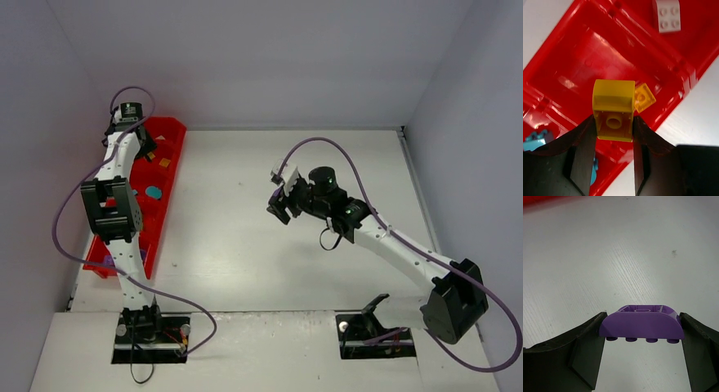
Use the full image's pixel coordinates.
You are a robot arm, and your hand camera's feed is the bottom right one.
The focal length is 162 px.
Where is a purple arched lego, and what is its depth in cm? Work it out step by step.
Position in the image: (641, 323)
Opposite edges: (602, 321), (681, 324)
Span in the image = √((681 − 602)² + (324 − 321)²) = 79 px
True span ≈ 5.7 cm
Distance = focal length × true span ÷ span in the image = 162 × 5.7 ÷ 79 = 11.7 cm
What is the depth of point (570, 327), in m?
0.317
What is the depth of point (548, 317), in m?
0.316
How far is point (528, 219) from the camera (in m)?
0.367
